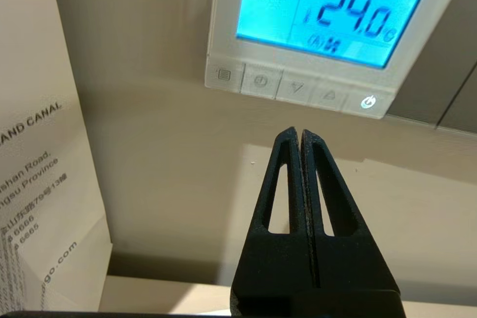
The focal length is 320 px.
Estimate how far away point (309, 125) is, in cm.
18.0
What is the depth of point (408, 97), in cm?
15.2
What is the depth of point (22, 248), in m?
0.150
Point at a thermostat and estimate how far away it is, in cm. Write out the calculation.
Location: (321, 31)
Endpoints: (208, 44), (424, 44)
Size in the image = 424 - 208 = 216 px
Real size ≈ 9.0 cm
Distance = focal length * real size / size in the image = 320 * 9.0 / 216 = 13.3 cm
